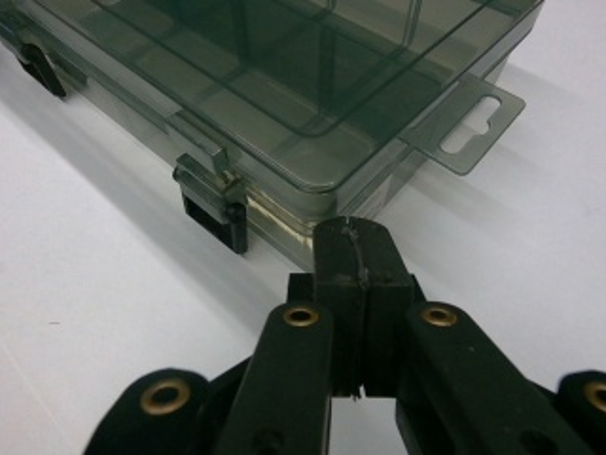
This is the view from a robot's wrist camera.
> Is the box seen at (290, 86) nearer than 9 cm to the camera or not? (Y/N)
N.
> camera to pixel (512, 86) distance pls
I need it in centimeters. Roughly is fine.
19 cm from the camera.
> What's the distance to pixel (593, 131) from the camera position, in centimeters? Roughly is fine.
Estimated at 17 cm.
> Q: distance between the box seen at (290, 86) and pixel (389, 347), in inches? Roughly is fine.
About 6 in.
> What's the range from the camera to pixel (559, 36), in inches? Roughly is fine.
The depth is 8 in.
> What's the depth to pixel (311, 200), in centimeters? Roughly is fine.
Looks like 9 cm.
